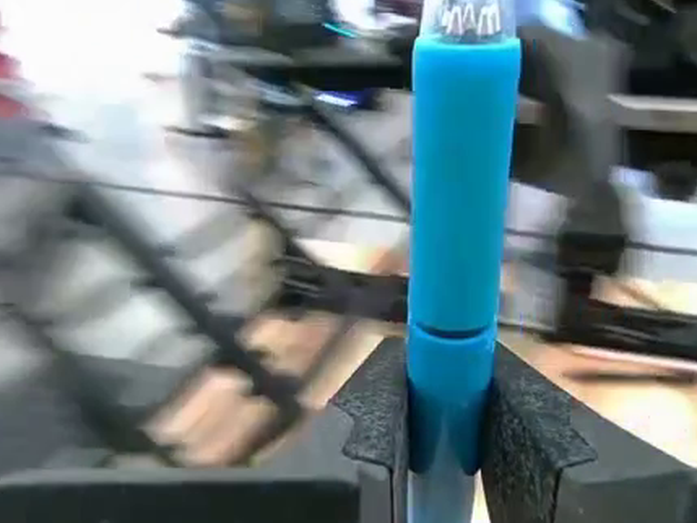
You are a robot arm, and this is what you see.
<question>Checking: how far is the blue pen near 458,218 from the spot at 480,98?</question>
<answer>Approx. 1.6 centimetres.</answer>
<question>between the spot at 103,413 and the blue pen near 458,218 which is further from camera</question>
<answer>The spot at 103,413.</answer>
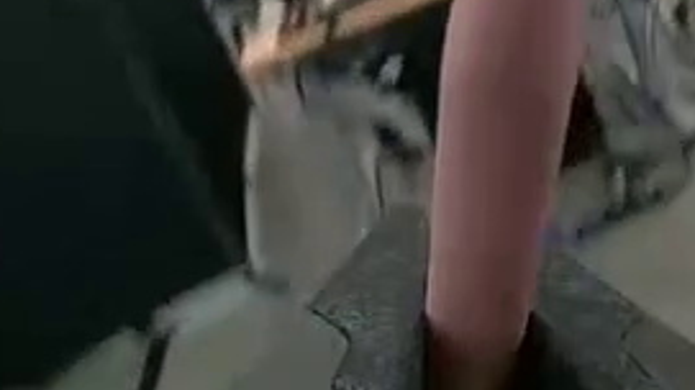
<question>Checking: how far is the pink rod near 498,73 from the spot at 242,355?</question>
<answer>Approx. 248.8 centimetres.</answer>
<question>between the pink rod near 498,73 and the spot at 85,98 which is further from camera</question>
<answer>The spot at 85,98.</answer>
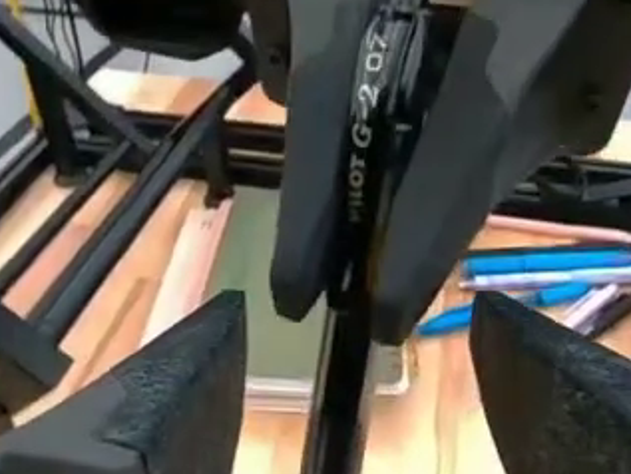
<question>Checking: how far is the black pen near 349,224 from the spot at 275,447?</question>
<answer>Approx. 30.1 centimetres.</answer>
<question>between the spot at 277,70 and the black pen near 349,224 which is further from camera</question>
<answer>The spot at 277,70.</answer>
